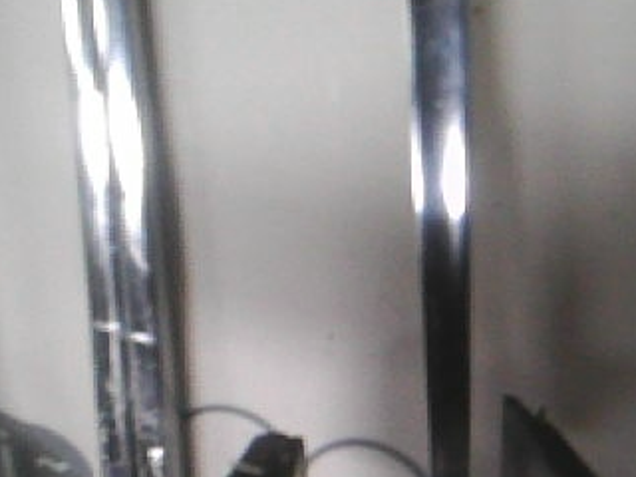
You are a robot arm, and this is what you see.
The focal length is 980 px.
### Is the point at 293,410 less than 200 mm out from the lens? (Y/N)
Y

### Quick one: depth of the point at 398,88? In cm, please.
12 cm

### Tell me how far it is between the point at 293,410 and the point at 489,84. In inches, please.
2 in

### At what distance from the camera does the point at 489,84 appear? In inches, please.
5 in

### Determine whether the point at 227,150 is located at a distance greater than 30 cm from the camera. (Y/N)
N

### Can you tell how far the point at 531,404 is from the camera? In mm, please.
131 mm

